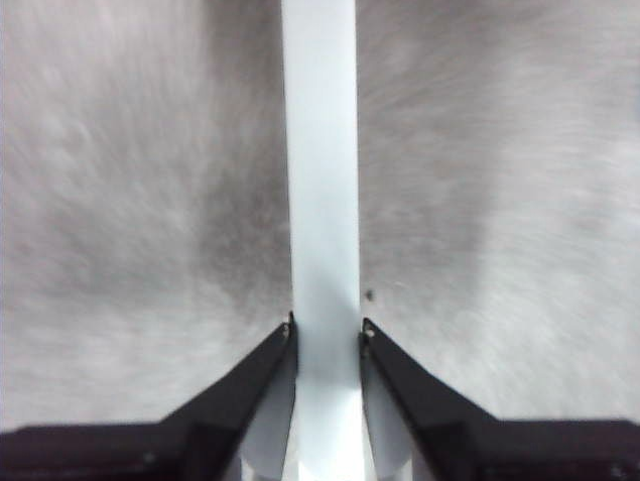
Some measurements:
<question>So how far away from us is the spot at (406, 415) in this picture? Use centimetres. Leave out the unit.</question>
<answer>8.1</answer>
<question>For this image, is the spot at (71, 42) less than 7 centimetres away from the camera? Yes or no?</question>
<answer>no</answer>
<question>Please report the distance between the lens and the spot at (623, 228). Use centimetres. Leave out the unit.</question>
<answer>16.5</answer>
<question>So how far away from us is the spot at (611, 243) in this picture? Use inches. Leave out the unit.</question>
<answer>6.5</answer>
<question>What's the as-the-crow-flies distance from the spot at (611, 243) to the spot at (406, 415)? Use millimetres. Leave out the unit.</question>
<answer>127</answer>
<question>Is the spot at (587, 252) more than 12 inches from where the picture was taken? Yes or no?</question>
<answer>no</answer>
